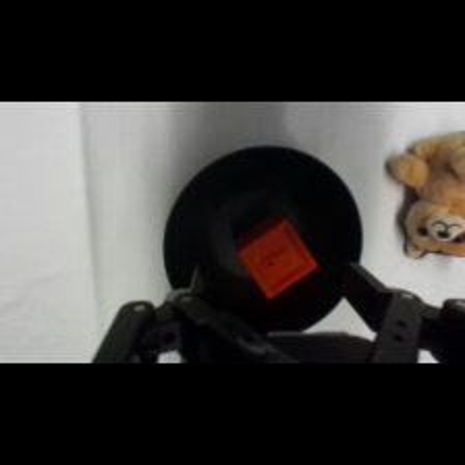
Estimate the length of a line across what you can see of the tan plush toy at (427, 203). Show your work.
Real size ≈ 11.5 cm
Edges: (427, 140), (427, 252)
Apparent size = 252 − 140 = 112 px
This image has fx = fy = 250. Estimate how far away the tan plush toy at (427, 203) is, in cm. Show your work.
Distance from the camera = focal length × real size / apparent size = 250 × 11.5 / 112 = 25.7 cm
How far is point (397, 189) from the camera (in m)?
0.281
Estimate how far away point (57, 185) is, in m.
0.251
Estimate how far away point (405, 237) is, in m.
0.293
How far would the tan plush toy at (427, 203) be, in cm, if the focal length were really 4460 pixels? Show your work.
Distance from the camera = focal length × real size / apparent size = 4460 × 11.5 / 112 = 457.9 cm
